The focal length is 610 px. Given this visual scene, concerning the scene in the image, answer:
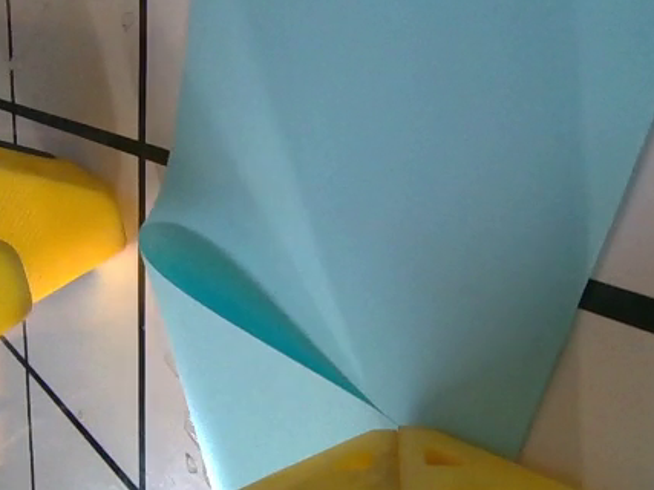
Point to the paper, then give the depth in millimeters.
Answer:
(446, 126), 82 millimeters

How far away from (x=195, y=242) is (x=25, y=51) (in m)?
0.12

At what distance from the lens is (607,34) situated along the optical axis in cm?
6.4

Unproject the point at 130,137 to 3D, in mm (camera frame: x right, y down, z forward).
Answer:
(-49, -27, 156)

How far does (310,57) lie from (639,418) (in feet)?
0.24

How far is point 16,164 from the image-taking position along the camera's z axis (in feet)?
0.53

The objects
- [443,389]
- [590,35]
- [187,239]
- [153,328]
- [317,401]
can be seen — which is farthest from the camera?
[153,328]

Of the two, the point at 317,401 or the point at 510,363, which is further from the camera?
the point at 317,401

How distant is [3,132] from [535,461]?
0.740 feet

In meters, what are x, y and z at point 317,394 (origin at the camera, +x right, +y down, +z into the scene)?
(-0.001, 0.027, 0.110)

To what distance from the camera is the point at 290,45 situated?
10.6cm

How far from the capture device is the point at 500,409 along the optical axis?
0.267 feet

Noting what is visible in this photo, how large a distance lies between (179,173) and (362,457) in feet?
0.27

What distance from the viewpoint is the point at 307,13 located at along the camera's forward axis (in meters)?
0.10

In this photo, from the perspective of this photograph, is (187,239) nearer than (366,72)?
No

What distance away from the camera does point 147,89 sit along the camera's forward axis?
14.7 cm

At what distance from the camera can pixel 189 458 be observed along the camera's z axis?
15.4 centimetres

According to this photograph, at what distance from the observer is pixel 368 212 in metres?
0.10
